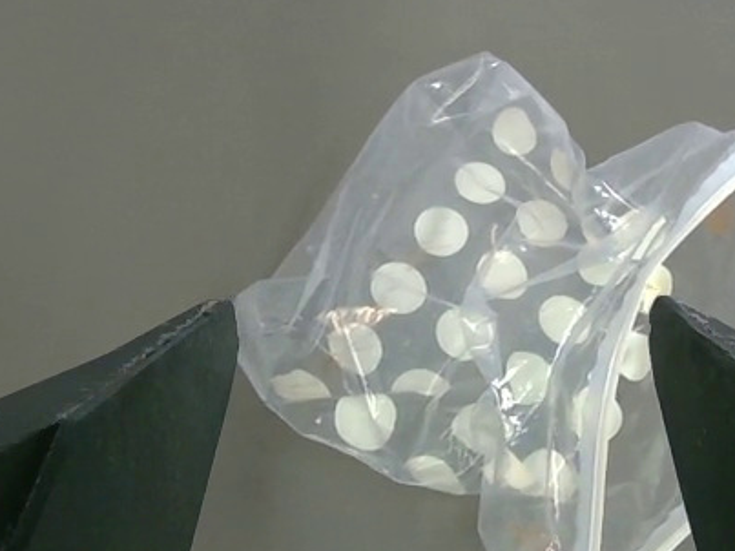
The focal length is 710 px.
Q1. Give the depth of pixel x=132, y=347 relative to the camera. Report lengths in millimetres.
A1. Pixel x=132, y=347 sits about 118mm away.

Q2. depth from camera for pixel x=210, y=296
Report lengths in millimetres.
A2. Roughly 380mm from the viewpoint.

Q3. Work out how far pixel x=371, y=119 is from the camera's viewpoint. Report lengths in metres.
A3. Looks like 0.443m.

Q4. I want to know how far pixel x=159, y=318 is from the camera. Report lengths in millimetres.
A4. 373mm from the camera.

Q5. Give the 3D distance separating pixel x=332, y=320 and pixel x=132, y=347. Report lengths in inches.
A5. About 10.0in, straight-line.

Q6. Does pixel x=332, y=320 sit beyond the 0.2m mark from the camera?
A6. Yes

